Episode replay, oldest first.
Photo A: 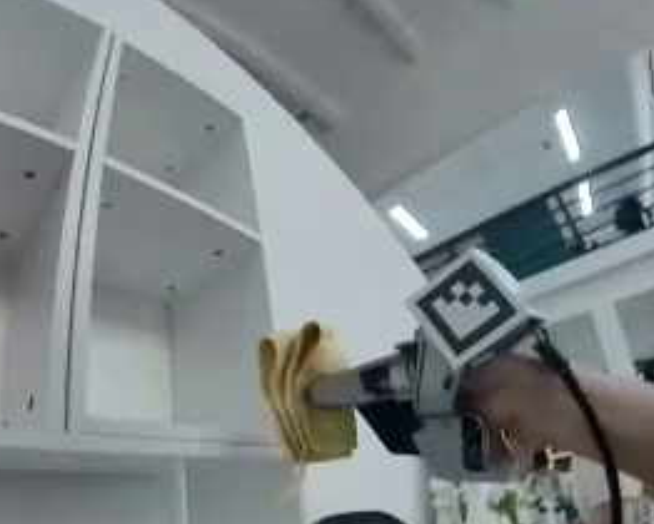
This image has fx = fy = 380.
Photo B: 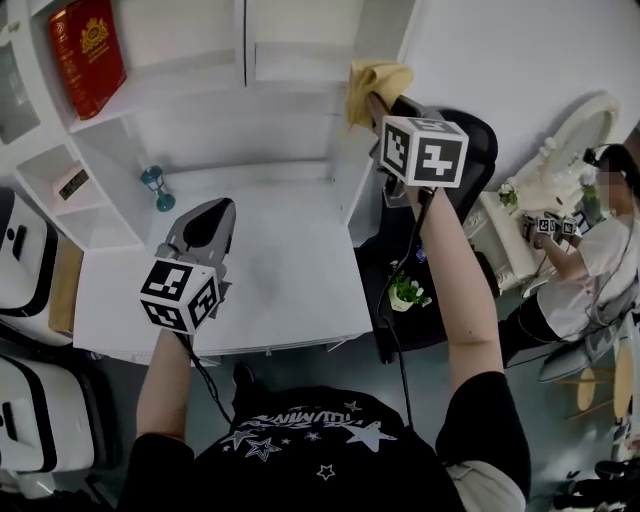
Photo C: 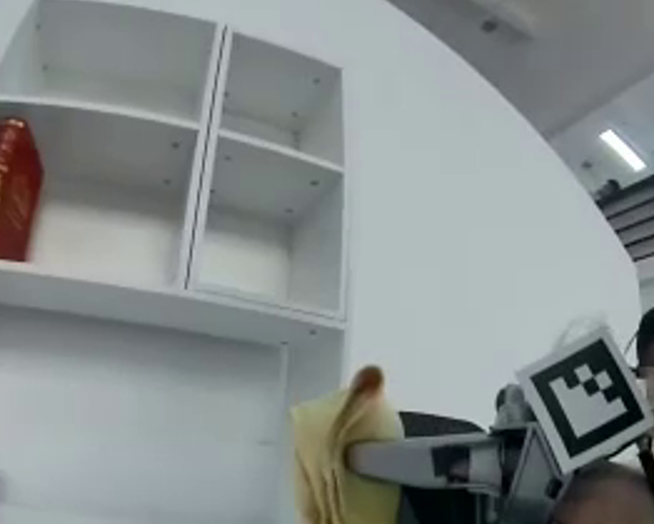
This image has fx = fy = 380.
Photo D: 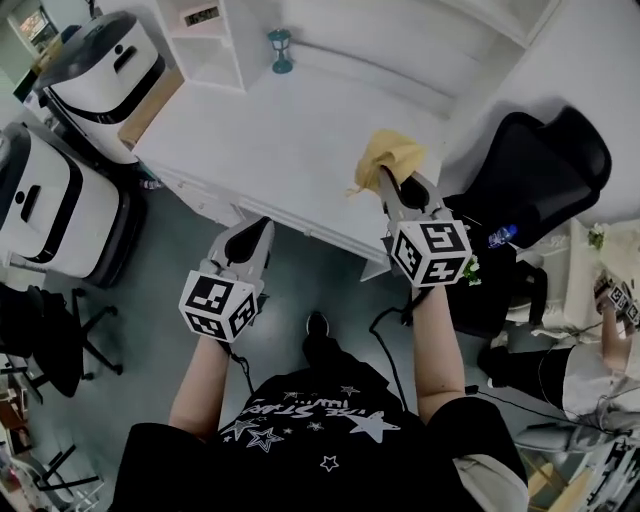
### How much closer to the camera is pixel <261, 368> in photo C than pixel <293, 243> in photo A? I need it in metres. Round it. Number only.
0.34

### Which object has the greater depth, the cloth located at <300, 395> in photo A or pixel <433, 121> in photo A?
pixel <433, 121> in photo A

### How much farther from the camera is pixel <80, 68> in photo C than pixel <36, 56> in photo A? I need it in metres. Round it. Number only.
0.32

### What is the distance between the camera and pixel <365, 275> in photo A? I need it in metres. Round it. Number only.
1.51

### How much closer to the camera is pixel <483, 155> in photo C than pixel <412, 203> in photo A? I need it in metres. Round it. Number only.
3.22

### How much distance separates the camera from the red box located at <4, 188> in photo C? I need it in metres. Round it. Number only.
0.49

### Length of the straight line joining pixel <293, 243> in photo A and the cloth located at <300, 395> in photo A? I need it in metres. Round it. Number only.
0.86

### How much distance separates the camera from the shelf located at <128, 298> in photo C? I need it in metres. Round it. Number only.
0.57

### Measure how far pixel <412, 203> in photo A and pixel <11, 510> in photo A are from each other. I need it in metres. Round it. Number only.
4.73

